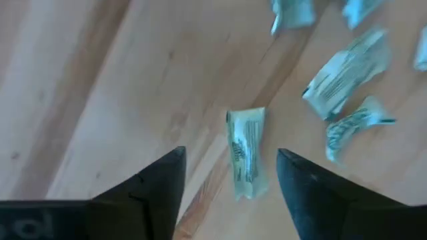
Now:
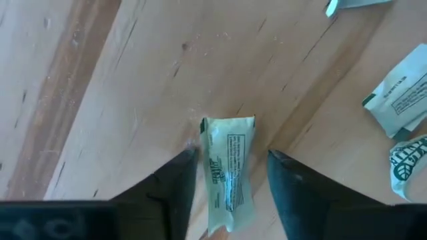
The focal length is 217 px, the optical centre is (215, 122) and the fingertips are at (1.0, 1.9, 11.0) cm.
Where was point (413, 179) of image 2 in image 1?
[343, 149]
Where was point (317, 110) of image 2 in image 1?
[271, 100]
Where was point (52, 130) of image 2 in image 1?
[61, 124]
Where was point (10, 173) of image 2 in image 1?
[24, 160]
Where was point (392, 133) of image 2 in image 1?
[324, 115]
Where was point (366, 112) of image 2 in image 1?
[304, 101]
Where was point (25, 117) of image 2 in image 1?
[40, 114]
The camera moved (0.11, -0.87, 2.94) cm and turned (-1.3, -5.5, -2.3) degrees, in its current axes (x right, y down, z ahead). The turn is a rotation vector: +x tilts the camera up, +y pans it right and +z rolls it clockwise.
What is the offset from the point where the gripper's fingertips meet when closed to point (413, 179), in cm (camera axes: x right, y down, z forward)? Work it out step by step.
In image 1: (343, 149)
Lens distortion: small
Corrected for the turn = (343, 149) rotated by (1.3, 5.5, 2.3) degrees = (371, 151)
Shift in x = 371 − 413 = -42 px
Pixels from centre = 371 − 215 = 156 px
Depth = (focal length × move right − pixels from centre × move ahead) ÷ shift = (217 × 0.11 − 156 × 2.94) ÷ (-42) = (23.87 − 458.64) ÷ (-42) = -434.77 ÷ (-42) = 10.4 cm
Right of the camera ≈ 9.7 cm
Down from the camera ≈ 2.8 cm
Offset = (right, down, depth) − fingertips = (9.7, 2.8, 10.4) − (1.0, 1.9, 11.0) = (8.7, 0.9, -0.6) cm
Would closing now pinch that exact spot? no
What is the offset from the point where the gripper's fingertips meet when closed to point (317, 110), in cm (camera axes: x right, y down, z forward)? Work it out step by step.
In image 1: (271, 100)
Lens distortion: small
Corrected for the turn = (271, 100) rotated by (1.3, 5.5, 2.3) degrees = (295, 97)
Shift in x = 295 − 317 = -22 px
Pixels from centre = 295 − 215 = 80 px
Depth = (focal length × move right − pixels from centre × move ahead) ÷ shift = (217 × 0.11 − 80 × 2.94) ÷ (-22) = (23.87 − 235.2) ÷ (-22) = -211.33 ÷ (-22) = 9.6 cm
Right of the camera = (x − centre x) × depth ÷ focal length = (317 − 215) × 9.6 ÷ 217 = 4.5 cm
Down from the camera = (y − centre y) × depth ÷ focal length = (110 − 122) × 9.6 ÷ 217 = -0.5 cm
Offset = (right, down, depth) − fingertips = (4.5, -0.5, 9.6) − (1.0, 1.9, 11.0) = (3.5, -2.4, -1.4) cm
Would closing now pinch that exact spot? no
